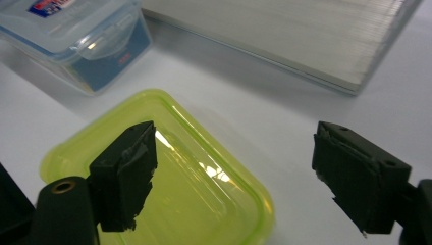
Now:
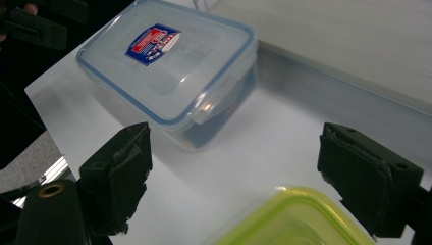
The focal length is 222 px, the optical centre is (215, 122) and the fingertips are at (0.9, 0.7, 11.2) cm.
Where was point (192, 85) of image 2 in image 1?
[80, 30]
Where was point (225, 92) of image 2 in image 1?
[109, 37]
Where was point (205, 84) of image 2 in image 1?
[91, 28]
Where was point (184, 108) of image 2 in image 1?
[70, 45]
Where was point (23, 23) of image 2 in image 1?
out of view
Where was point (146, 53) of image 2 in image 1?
[46, 9]
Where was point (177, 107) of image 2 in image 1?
[64, 45]
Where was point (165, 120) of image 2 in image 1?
[53, 53]
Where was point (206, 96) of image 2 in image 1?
[90, 37]
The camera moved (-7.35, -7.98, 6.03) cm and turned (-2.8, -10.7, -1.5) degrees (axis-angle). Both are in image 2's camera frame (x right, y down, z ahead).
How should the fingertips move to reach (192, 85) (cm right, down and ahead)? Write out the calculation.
Same point in image 1: (80, 30)
Lens distortion: small
With the camera's turn undone = (80, 30) rotated by (2.8, 10.7, 1.5) degrees = (132, 23)
Shift in y = 23 - 85 = -62 px
Pixels from centre = 23 - 122 = -99 px
Depth = (focal length × move down - pixels from centre × move ahead) / shift = (222 × (-7.98) - (-99) × 6.03) / (-62) = (-1771.56 - (-596.97)) / (-62) = -1174.59 / (-62) = 18.9 cm
Right of the camera = (x - centre x) × depth / focal length = (192 - 215) × 18.9 / 222 = -2.0 cm
Down from the camera = (y - centre y) × depth / focal length = (85 - 122) × 18.9 / 222 = -3.1 cm
Offset = (right, down, depth) - fingertips = (-2.0, -3.1, 18.9) - (0.9, 0.7, 11.2) = (-2.9, -3.8, 7.7) cm
Between the fingers? no
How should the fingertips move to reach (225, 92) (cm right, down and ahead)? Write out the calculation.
Same point in image 1: (109, 37)
Lens distortion: small
With the camera's turn undone = (109, 37) rotated by (2.8, 10.7, 1.5) degrees = (157, 28)
Shift in x = 157 - 225 = -68 px
Pixels from centre = 157 - 215 = -58 px
Depth = (focal length × move right - pixels from centre × move ahead) / shift = (222 × (-7.35) - (-58) × 6.03) / (-68) = (-1631.7 - (-349.74)) / (-68) = -1281.96 / (-68) = 18.9 cm
Right of the camera = (x - centre x) × depth / focal length = (225 - 215) × 18.9 / 222 = 0.9 cm
Down from the camera = (y - centre y) × depth / focal length = (92 - 122) × 18.9 / 222 = -2.6 cm
Offset = (right, down, depth) - fingertips = (0.9, -2.6, 18.9) - (0.9, 0.7, 11.2) = (0.0, -3.3, 7.7) cm
Between the fingers? no
